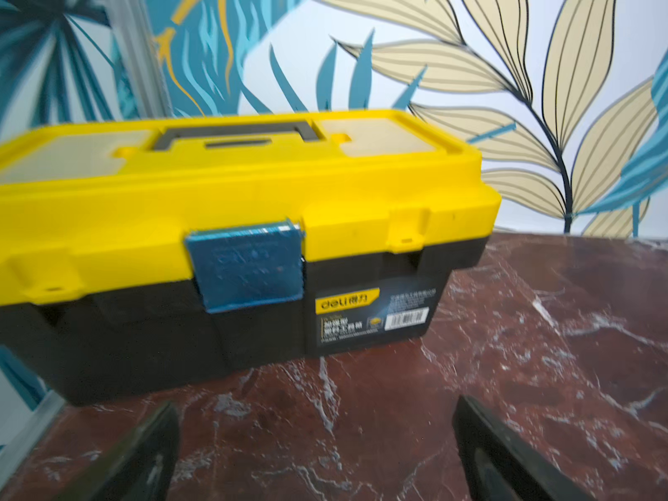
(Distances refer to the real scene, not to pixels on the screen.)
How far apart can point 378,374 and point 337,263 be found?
0.133 metres

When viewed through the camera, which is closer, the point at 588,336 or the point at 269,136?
the point at 269,136

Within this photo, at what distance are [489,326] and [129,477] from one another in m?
0.334

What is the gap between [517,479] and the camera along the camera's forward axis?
0.228ft

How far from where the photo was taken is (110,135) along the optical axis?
0.709 feet

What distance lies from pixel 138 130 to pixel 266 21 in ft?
0.773

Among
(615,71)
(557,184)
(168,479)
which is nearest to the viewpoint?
(168,479)

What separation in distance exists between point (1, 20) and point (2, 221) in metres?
0.223

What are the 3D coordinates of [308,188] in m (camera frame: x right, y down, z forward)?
(-0.016, -0.035, 0.167)

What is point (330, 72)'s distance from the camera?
0.387 meters

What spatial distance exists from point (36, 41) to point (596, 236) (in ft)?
2.620

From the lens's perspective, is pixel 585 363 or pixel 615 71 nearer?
pixel 585 363

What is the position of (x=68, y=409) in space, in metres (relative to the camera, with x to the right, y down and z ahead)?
(-0.224, 0.125, 0.224)

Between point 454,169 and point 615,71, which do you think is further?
point 615,71

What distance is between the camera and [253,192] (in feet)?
0.521

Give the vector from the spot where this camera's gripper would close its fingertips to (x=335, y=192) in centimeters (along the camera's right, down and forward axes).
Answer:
(0.6, -8.4, 7.8)

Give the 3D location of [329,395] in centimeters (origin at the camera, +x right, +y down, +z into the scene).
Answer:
(-0.5, 12.0, 24.8)

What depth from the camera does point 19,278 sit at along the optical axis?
0.448 feet

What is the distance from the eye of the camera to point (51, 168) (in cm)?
16.3

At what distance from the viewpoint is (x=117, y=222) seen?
0.145 m

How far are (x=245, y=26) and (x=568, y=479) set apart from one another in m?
0.467

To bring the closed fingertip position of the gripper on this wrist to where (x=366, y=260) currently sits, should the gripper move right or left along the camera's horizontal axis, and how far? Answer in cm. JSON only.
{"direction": "right", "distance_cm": 2.7}

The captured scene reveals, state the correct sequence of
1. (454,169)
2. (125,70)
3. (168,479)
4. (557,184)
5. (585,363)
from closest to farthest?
(168,479), (454,169), (585,363), (125,70), (557,184)

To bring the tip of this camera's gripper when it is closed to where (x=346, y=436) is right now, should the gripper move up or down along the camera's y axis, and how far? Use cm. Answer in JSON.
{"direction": "down", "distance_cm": 8.8}

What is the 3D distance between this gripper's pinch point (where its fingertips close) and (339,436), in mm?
156

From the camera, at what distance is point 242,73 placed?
387 millimetres

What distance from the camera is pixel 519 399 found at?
0.258 meters
